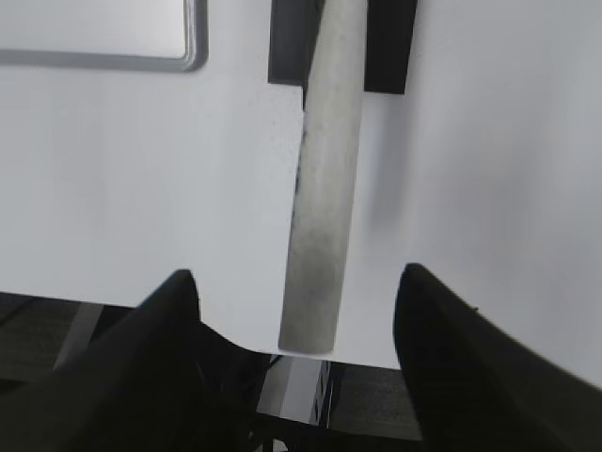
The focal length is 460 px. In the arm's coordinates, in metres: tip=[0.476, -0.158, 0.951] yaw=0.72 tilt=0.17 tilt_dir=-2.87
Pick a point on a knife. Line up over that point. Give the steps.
Knife: at (320, 217)
Spot straight below the gripper: (307, 265)
Offset right in the picture ~ 0.004 m
Offset up in the picture ~ 0.015 m
Picture right, in the arm's axes = (cos(yaw), sin(yaw)) = (cos(0.72), sin(0.72)) = (0.752, 0.659)
Picture up, in the arm's axes = (-sin(yaw), cos(yaw)) = (-0.659, 0.752)
Move = offset right * picture right + offset up * picture up = 0.004 * (0.752, 0.659) + 0.015 * (-0.659, 0.752) = (-0.007, 0.014) m
New position = tip + move = (0.476, -0.158) + (-0.007, 0.014) = (0.469, -0.144) m
Length of the move = sqrt((-0.007)**2 + 0.014**2) = 0.016 m
Lined up already (within 0.02 m)? 0.016 < 0.02, so yes
